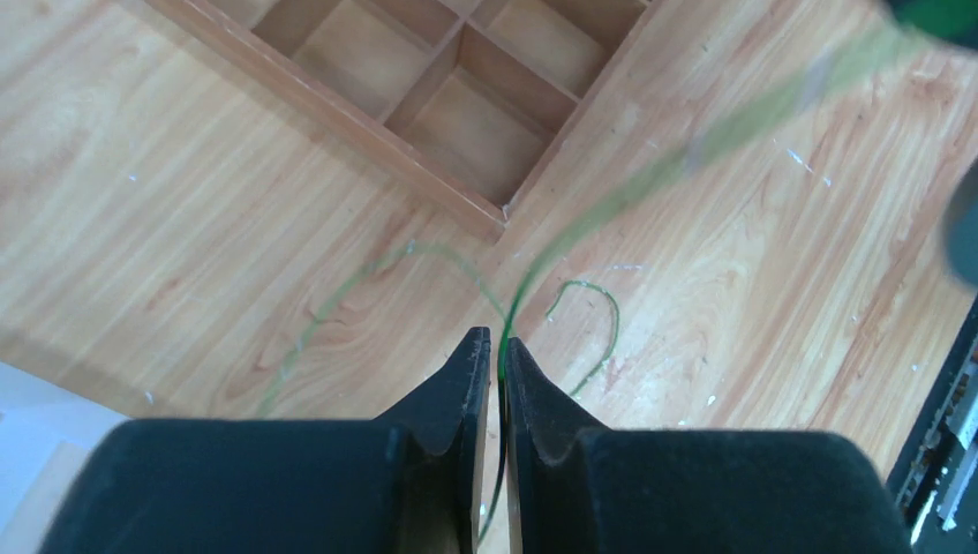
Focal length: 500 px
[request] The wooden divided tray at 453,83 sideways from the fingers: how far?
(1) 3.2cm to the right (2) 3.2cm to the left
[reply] (2)
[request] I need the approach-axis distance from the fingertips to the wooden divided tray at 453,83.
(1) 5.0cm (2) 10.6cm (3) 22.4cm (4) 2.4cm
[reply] (3)
